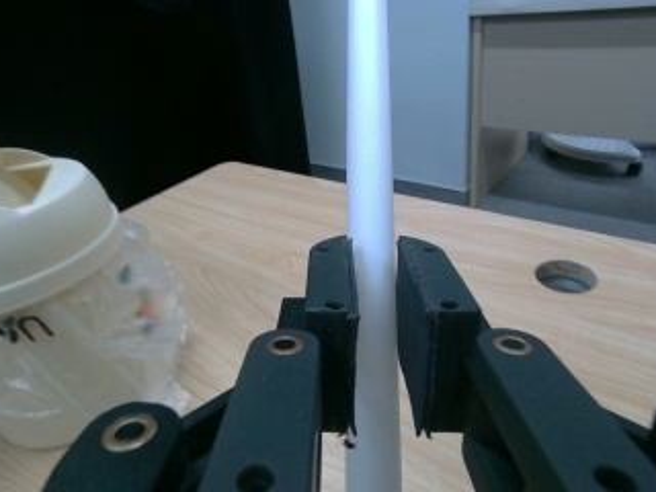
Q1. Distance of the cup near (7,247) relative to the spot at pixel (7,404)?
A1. 10.0 centimeters

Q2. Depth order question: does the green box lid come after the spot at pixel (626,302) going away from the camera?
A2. not found

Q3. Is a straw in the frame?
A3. yep

